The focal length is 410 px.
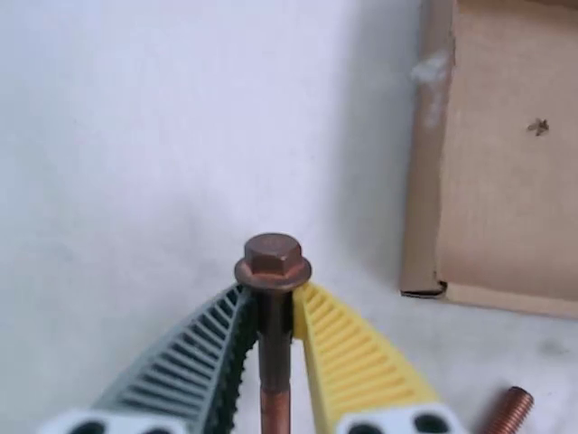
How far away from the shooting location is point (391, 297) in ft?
0.549

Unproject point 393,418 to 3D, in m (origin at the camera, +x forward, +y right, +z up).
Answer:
(0.074, 0.019, -0.036)

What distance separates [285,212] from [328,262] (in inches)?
1.09

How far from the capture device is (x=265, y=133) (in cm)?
18.3

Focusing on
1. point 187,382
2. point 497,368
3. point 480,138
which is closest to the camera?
point 187,382

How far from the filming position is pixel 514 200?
0.177 m

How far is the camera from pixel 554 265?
171mm

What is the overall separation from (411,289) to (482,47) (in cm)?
12.4

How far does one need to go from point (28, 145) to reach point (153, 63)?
0.065m

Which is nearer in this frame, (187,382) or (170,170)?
(187,382)

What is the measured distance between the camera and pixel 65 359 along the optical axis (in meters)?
0.155

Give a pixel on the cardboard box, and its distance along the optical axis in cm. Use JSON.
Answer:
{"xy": [506, 173], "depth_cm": 18.0}

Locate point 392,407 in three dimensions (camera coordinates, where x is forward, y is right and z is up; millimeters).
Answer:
(77, 19, -36)

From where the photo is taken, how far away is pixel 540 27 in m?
0.199

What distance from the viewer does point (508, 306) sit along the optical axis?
0.416 feet

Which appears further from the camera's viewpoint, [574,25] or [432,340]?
[574,25]

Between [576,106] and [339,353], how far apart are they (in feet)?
0.585

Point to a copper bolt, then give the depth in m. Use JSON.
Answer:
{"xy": [273, 272], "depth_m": 0.108}

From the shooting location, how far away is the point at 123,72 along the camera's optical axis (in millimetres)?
187
